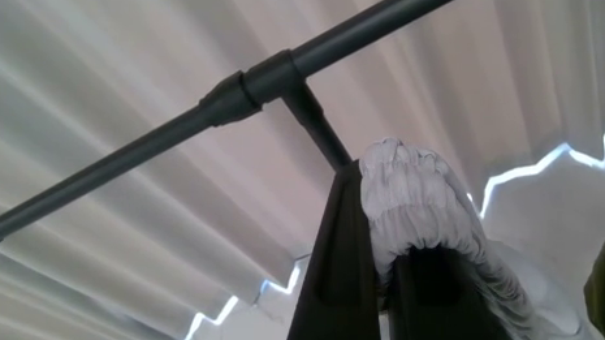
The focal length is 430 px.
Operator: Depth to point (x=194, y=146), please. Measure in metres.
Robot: Approximately 1.27 meters
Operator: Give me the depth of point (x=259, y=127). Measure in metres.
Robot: Approximately 1.22 meters
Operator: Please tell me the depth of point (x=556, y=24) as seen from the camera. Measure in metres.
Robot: Approximately 1.09 meters
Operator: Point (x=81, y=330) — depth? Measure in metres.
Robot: Approximately 1.68 meters
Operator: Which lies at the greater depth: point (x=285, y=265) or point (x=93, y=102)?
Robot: Point (x=285, y=265)
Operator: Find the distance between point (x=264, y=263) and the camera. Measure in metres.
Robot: Approximately 1.61 meters
